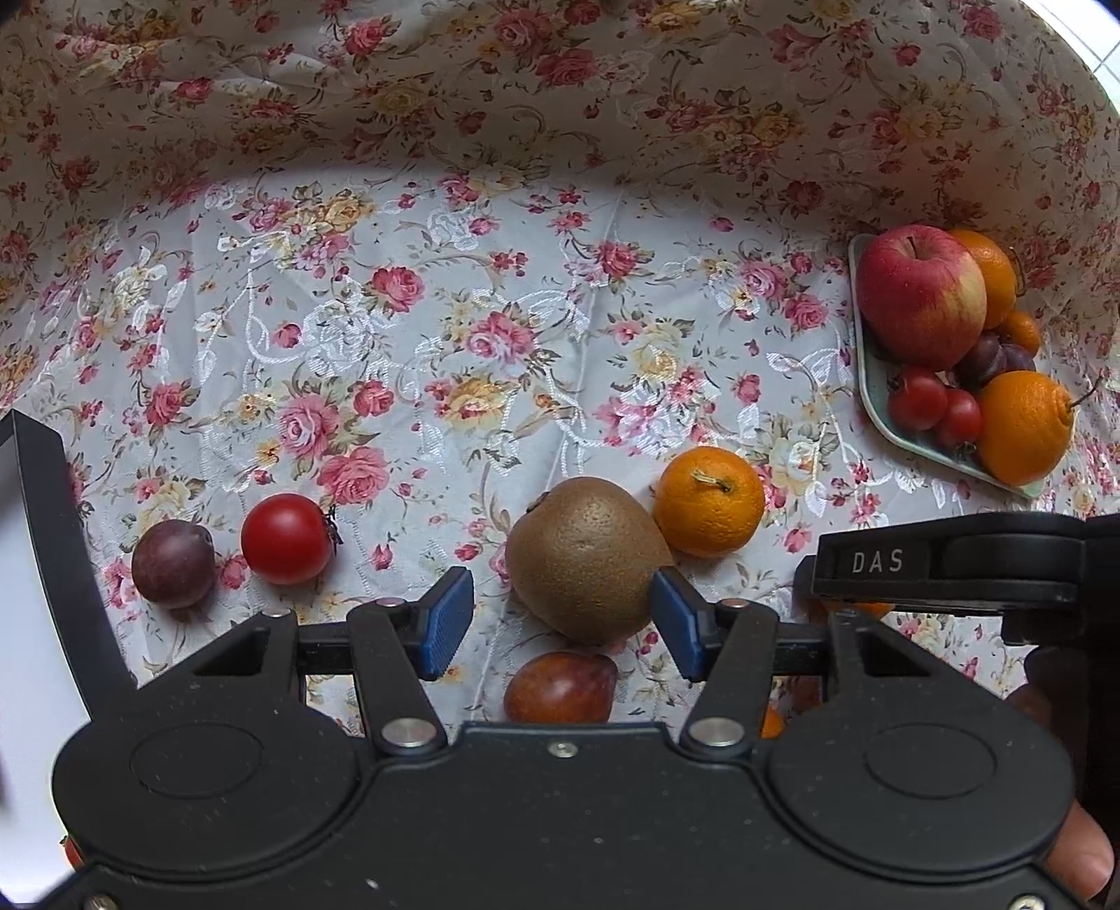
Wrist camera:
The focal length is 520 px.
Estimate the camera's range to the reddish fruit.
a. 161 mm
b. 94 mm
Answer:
a
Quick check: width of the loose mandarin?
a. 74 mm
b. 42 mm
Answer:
b
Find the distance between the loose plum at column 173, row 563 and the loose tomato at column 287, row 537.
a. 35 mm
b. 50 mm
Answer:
b
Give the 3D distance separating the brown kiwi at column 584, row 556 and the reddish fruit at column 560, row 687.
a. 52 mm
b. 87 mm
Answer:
a
